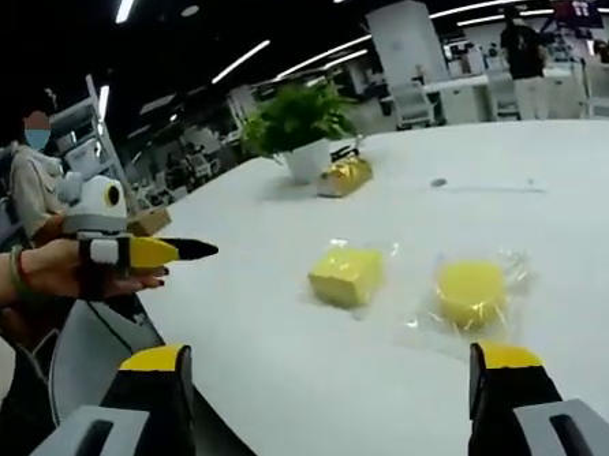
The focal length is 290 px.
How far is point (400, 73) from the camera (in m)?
4.968
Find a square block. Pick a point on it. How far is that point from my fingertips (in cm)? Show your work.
Where the fingertips would meet: pixel (354, 339), depth ≈ 12.8 cm
Square block: pixel (346, 275), depth ≈ 36.5 cm
Forward = object depth - fingertip depth = 36.5 - 12.8 = 23.7 cm
Right of the fingertips ≈ 0.9 cm
Down from the fingertips ≈ 1.2 cm
Straight-line distance = √(forward² + right² + down²) = √(23.7² + 0.9² + 1.2²) = 23.7 cm
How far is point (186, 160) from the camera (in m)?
5.367
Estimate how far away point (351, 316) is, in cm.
35.3
